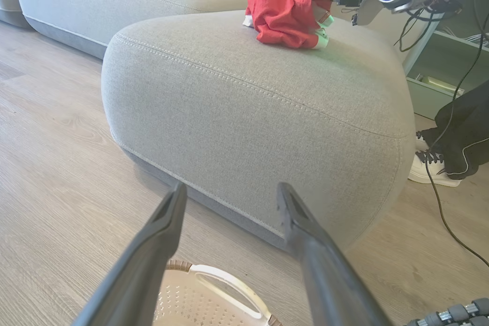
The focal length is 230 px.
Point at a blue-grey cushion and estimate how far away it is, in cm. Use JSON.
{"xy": [245, 114], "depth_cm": 32.6}
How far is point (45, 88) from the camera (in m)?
0.840
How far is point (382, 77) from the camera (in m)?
0.371
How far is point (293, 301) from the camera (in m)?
0.437
